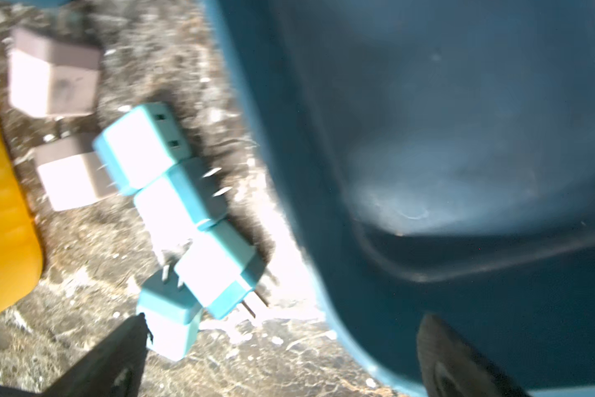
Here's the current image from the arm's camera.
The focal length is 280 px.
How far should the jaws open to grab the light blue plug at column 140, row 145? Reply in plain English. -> Best guess: 5.2 centimetres.
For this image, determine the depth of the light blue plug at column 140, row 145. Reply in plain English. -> About 17.1 centimetres from the camera.
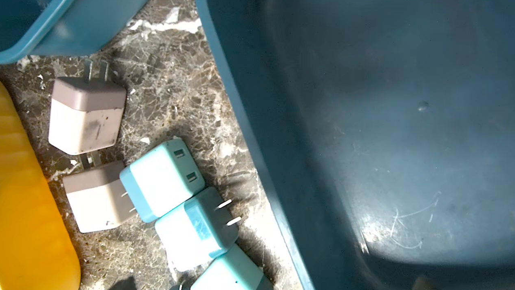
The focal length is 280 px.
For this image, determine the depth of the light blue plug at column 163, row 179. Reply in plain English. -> About 18.8 centimetres from the camera.
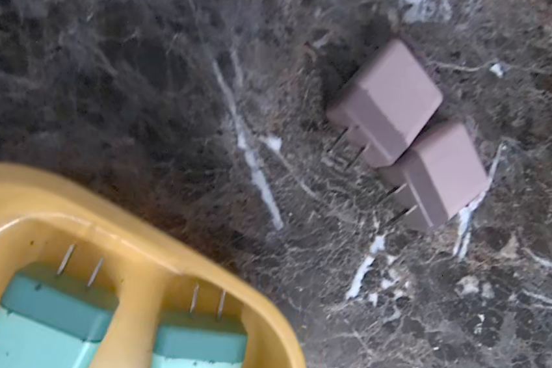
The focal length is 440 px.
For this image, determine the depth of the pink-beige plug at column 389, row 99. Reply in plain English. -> About 21.2 centimetres from the camera.
